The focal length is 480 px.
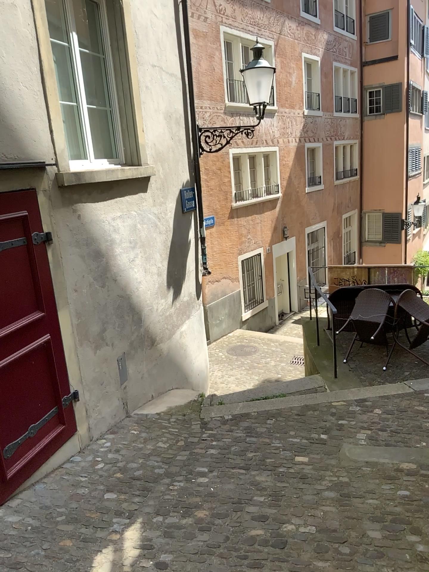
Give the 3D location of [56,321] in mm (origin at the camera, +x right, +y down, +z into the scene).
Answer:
(-1207, 283, 3604)

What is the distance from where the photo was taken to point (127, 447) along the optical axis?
13.1 ft

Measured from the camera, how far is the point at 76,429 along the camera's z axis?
3885mm

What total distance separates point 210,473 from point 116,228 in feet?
7.80

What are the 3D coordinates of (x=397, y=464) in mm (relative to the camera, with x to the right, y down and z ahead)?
(1324, 1310, 3457)

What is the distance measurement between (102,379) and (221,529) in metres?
2.03

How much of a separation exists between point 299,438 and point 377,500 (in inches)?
44.4

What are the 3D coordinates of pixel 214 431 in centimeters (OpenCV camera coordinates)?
(-1, 134, 434)

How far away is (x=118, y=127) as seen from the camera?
15.5ft

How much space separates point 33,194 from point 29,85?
0.77 m

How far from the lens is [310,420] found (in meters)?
4.50

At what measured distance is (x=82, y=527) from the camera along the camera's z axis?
2.83m

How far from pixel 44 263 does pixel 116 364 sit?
1540 mm

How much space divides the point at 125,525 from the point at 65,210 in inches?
91.1

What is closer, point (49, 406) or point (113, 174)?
point (49, 406)

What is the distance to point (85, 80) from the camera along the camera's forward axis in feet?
14.2

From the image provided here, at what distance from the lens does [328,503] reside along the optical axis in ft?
9.78

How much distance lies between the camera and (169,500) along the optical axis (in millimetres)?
3123

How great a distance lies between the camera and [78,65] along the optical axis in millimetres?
4227
